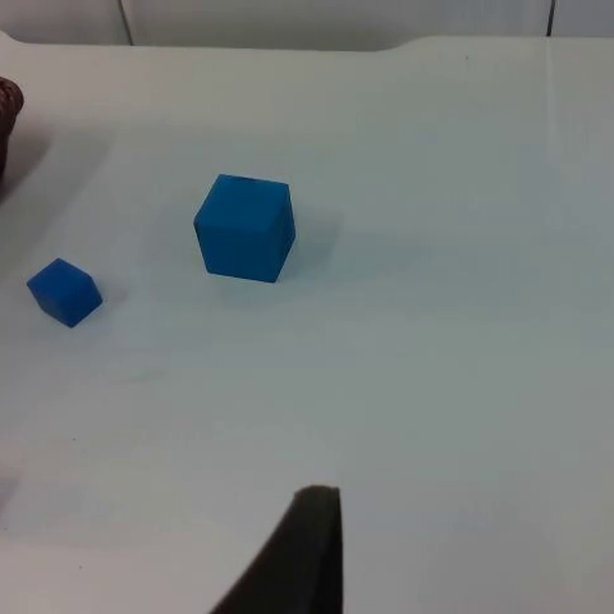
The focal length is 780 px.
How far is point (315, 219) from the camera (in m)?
0.574
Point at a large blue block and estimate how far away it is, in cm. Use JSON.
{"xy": [244, 229], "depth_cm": 49.6}
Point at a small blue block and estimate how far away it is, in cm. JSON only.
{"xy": [64, 292], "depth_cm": 49.6}
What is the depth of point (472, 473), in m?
0.434
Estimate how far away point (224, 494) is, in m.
0.431
